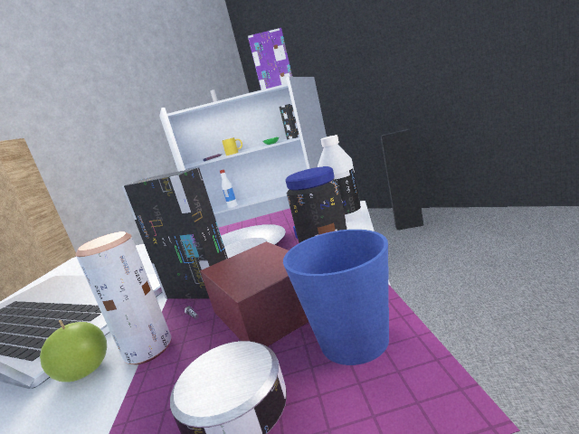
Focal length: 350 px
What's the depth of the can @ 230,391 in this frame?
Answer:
0.250 meters
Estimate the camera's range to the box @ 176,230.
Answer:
0.452 meters
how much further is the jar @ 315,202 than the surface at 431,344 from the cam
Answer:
0.165 meters
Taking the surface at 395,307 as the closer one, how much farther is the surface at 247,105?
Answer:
1.788 meters
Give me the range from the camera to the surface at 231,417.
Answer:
0.232 meters
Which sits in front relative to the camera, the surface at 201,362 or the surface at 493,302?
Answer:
the surface at 201,362
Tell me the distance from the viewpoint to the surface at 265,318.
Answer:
0.340 meters
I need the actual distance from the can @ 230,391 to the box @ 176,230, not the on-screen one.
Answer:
0.251 meters
